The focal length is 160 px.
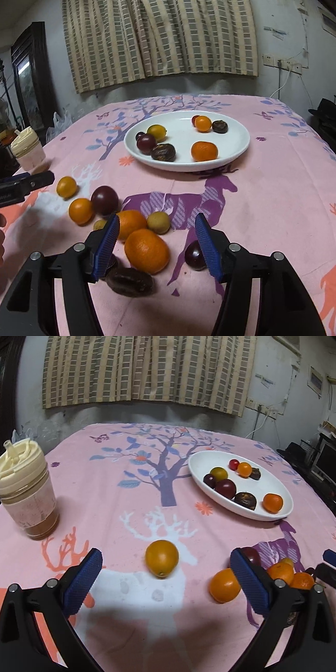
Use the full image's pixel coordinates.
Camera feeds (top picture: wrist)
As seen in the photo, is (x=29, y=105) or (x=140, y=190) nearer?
(x=140, y=190)

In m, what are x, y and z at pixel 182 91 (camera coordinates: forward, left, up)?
(1.068, -0.113, 0.562)

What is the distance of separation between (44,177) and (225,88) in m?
1.150

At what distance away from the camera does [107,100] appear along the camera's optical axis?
121.6cm

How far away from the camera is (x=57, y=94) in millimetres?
1241

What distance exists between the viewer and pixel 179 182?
0.238 meters

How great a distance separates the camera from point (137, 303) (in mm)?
107

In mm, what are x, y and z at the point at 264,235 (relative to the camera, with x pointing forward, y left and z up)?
(147, -114, -75)

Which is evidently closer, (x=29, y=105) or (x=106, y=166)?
(x=106, y=166)

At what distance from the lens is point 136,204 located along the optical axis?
0.214 m

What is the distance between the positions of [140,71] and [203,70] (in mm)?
398

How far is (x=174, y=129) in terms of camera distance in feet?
1.277

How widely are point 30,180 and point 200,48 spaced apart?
106.5cm

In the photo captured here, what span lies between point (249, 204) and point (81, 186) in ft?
0.914

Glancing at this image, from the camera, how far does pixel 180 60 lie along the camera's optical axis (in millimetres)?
840

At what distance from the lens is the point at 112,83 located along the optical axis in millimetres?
1064

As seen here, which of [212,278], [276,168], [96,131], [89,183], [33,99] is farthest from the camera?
[33,99]
